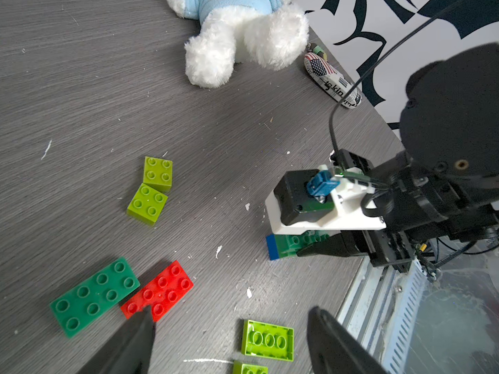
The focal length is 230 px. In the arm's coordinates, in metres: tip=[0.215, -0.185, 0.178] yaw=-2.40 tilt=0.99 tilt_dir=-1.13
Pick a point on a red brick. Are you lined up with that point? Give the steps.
Red brick: at (160, 291)
Spot straight below the gripper: (162, 319)
Error right in the image ≈ -0.005 m
Error up in the image ≈ 0.022 m
Image right, in the arm's axes = (cos(yaw), sin(yaw)) = (cos(-2.40), sin(-2.40)) = (-0.737, -0.675)
Image up, in the arm's axes = (-sin(yaw), cos(yaw)) = (0.675, -0.737)
Move = error right × image right + error up × image up = -0.005 × (-0.737, -0.675) + 0.022 × (0.675, -0.737) = (0.019, -0.013) m
Goal = tip + move = (0.215, -0.185) + (0.019, -0.013) = (0.234, -0.198) m
Distance to move = √(0.019² + (-0.013)²) = 0.023 m
Lined up (within 0.02 m)? 0.023 ≥ 0.02, so no
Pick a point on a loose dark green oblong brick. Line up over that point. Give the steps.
Loose dark green oblong brick: at (94, 297)
Spot straight below the gripper: (162, 319)
Error right in the image ≈ -0.060 m
Error up in the image ≈ 0.016 m
Image right, in the arm's axes = (cos(yaw), sin(yaw)) = (cos(-2.40), sin(-2.40)) = (-0.737, -0.675)
Image up, in the arm's axes = (-sin(yaw), cos(yaw)) = (0.675, -0.737)
Move = error right × image right + error up × image up = -0.060 × (-0.737, -0.675) + 0.016 × (0.675, -0.737) = (0.055, 0.029) m
Goal = tip + move = (0.215, -0.185) + (0.055, 0.029) = (0.270, -0.156) m
Distance to move = √(0.055² + 0.029²) = 0.062 m
Already lined up (within 0.02 m)? 0.062 ≥ 0.02, so no
